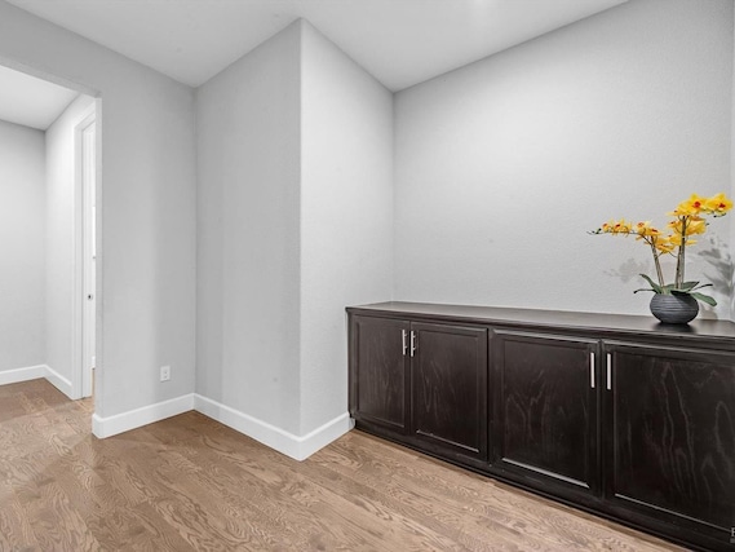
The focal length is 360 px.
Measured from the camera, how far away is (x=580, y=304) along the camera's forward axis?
217cm

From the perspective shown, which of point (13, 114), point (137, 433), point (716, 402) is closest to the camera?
point (716, 402)

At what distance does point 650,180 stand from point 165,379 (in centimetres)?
341

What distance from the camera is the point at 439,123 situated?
2.74 meters

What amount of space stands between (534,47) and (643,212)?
49.0 inches

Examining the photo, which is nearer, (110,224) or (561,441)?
(561,441)

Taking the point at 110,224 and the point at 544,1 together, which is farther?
the point at 110,224

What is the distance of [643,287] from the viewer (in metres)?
2.00

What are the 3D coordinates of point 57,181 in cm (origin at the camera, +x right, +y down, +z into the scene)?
(-300, -91, 347)

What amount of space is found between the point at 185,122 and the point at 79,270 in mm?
1592

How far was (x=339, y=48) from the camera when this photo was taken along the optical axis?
2.43m

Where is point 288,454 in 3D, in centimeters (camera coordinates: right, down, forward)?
(-48, 107, 218)

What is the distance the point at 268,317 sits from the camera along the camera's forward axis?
7.69 feet

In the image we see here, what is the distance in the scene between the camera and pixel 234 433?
97.3 inches

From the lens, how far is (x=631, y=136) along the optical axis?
2039mm

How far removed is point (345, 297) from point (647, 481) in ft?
5.82

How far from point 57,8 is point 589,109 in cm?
310

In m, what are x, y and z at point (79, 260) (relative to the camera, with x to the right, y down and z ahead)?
(-2.49, -0.13, 3.10)

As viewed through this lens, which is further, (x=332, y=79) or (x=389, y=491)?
(x=332, y=79)

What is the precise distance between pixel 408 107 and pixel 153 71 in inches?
76.3

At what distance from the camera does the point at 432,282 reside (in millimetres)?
2794

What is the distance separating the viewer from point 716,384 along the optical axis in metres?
1.39

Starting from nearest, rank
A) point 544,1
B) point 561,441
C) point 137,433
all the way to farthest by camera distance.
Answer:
point 561,441
point 544,1
point 137,433
